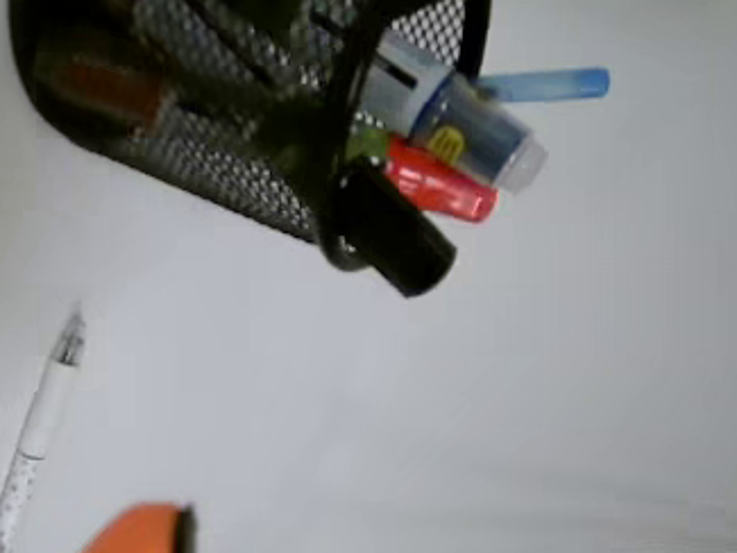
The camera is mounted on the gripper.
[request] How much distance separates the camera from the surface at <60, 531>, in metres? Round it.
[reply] 0.32
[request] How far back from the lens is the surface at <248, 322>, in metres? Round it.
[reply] 0.41
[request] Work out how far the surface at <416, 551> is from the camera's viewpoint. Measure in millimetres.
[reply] 658
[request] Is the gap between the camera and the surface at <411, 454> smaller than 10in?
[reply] no
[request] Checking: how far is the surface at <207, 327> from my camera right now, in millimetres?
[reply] 372
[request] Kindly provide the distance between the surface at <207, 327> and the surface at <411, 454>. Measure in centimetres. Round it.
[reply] 30
